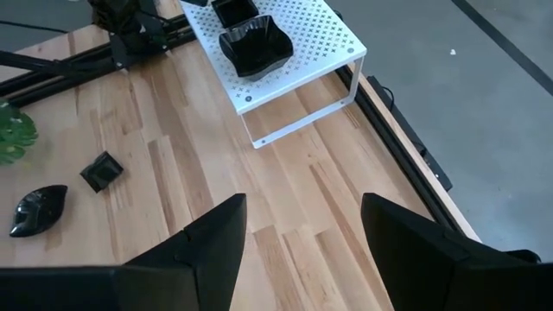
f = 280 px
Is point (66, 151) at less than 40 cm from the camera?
no
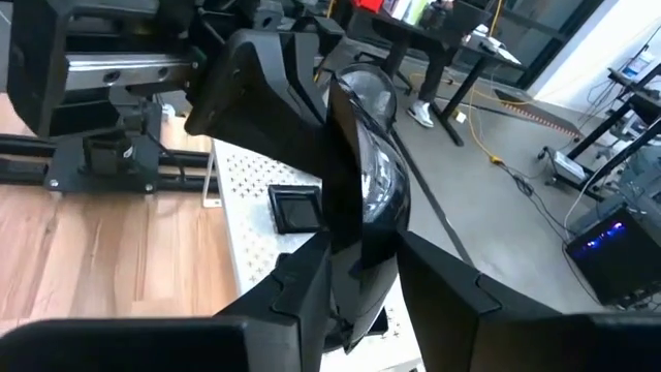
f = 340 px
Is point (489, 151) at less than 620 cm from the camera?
yes
